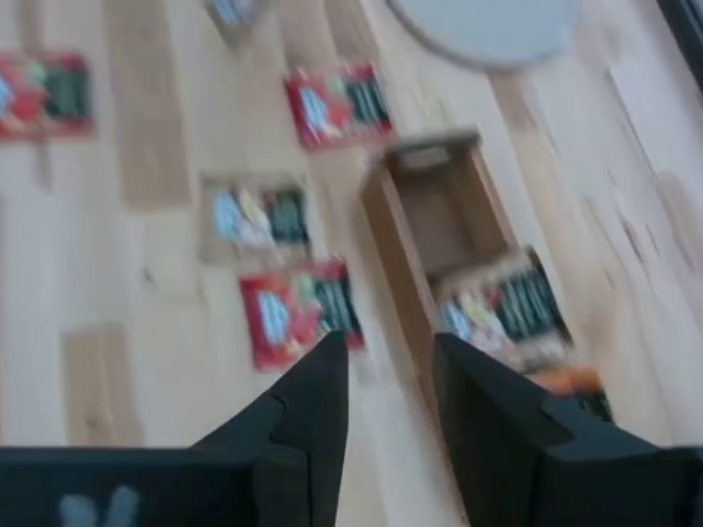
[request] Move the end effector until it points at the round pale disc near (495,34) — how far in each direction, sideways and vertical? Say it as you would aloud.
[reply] right twelve centimetres, up ten centimetres
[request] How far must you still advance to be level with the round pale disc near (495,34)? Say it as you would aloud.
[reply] thirty-eight centimetres
